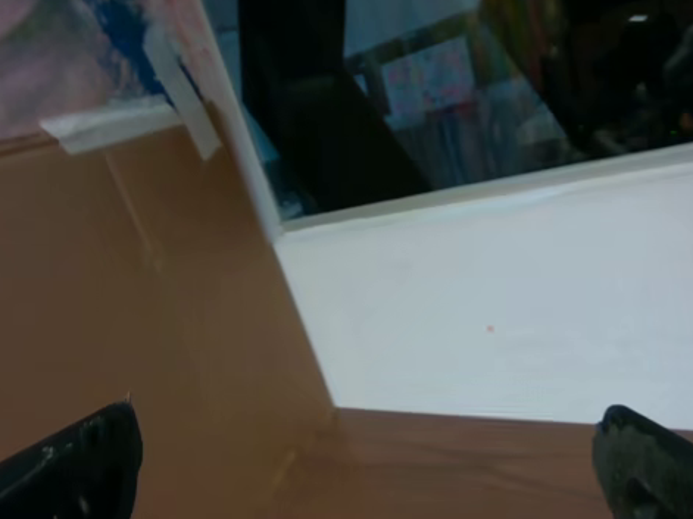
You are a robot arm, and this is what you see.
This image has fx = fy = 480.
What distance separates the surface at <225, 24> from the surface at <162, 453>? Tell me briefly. Around 63.9 cm, point to point.
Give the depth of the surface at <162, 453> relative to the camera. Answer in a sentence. It's about 63.2 cm away.
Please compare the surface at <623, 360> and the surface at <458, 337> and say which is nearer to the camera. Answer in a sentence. The nearer one is the surface at <623, 360>.
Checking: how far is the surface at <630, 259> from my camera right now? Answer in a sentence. The surface at <630, 259> sits about 57.1 cm away.
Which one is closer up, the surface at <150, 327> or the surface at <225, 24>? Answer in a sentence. The surface at <150, 327> is closer to the camera.
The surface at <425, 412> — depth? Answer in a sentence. It's 83.6 cm away.
